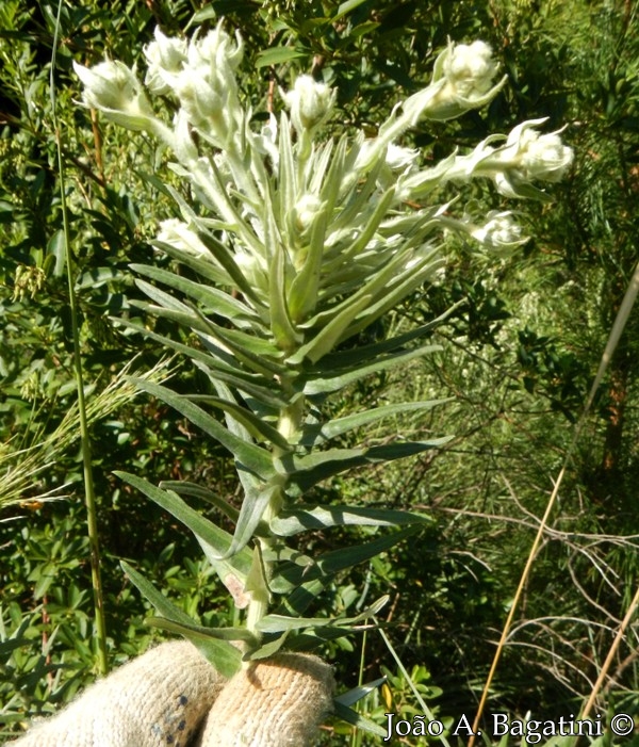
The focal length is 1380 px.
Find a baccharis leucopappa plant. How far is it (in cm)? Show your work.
Position in the image: (299, 301)
Opposite edges: (257, 658), (321, 82)
Size in pixels = sqrt((321 - 257)^2 + (658 - 82)^2) = 580 px
True size: about 15.3 cm
Depth = focal length * true size / size in pixels = 1380 * 15.3 / 580 = 36.4 cm
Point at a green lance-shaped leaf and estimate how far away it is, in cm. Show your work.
Position in the image: (216, 367)
Opposite edges: (110, 318), (284, 401)
Size in pixels = sqrt((284 - 110)^2 + (401 - 318)^2) = 193 px
True size: about 4.9 cm
Depth = focal length * true size / size in pixels = 1380 * 4.9 / 193 = 35.0 cm
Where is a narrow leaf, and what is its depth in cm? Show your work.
Position in the image: (344, 460)
Opposite edges: (284, 473), (451, 437)
Size in pixels = sqrt((451 - 284)^2 + (473 - 437)^2) = 171 px
True size: about 4.4 cm
Depth = focal length * true size / size in pixels = 1380 * 4.4 / 171 = 35.5 cm
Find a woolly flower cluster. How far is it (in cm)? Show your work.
Position in the image: (314, 180)
Opposite edges: (84, 99), (544, 197)
Size in pixels = sqrt((544 - 84)^2 + (197 - 99)^2) = 470 px
True size: about 12.5 cm
Depth = focal length * true size / size in pixels = 1380 * 12.5 / 470 = 36.7 cm
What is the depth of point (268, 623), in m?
0.36
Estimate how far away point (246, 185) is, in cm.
36.3
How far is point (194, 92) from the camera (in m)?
0.35
